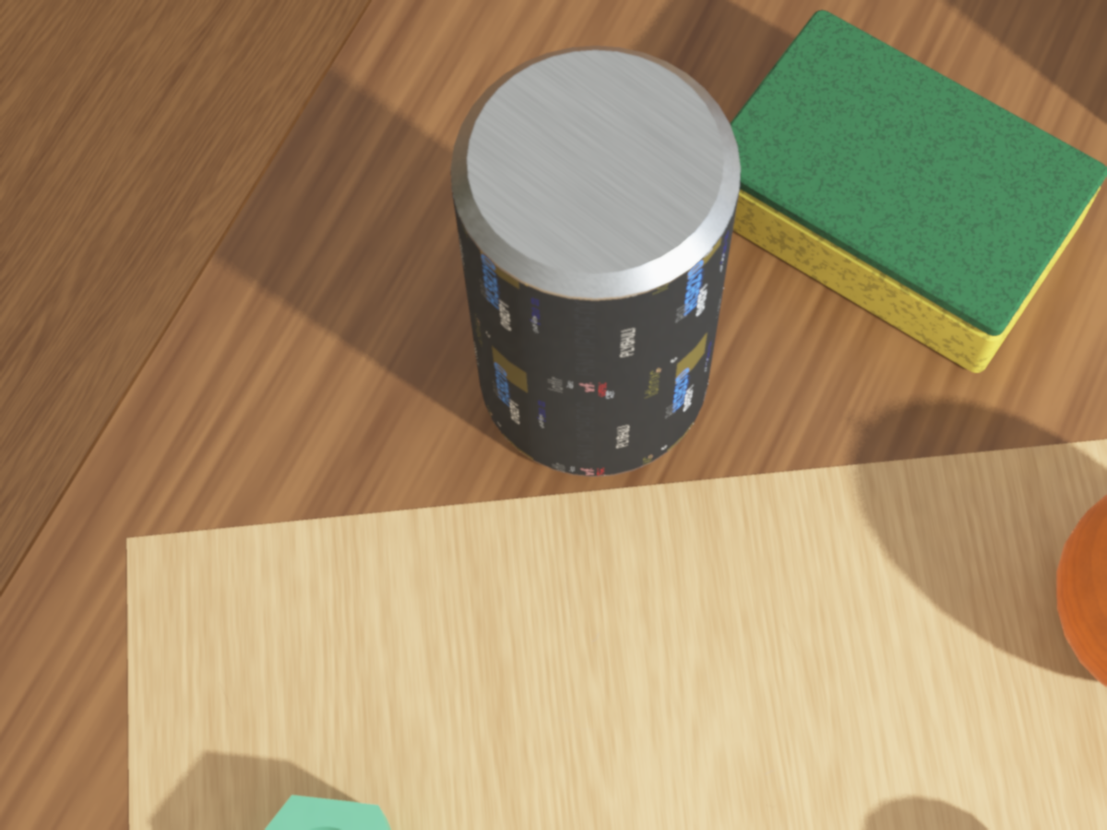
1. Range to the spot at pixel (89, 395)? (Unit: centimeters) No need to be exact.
About 148 centimetres
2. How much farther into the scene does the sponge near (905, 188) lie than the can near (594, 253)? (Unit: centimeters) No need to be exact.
About 11 centimetres
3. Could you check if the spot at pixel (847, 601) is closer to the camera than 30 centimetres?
No
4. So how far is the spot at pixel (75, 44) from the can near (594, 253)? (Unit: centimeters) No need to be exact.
About 134 centimetres
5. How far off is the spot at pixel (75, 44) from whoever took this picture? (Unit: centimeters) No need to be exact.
About 161 centimetres
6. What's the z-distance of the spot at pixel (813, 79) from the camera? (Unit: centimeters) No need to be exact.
About 51 centimetres
